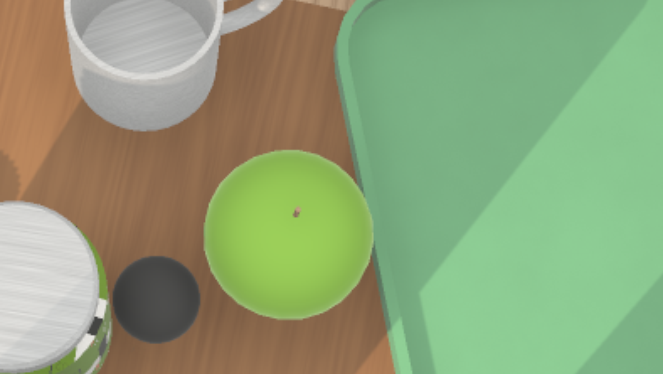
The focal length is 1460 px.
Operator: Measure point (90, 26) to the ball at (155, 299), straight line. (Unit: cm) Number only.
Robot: 16
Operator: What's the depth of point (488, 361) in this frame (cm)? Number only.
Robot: 73
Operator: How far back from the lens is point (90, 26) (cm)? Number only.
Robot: 76
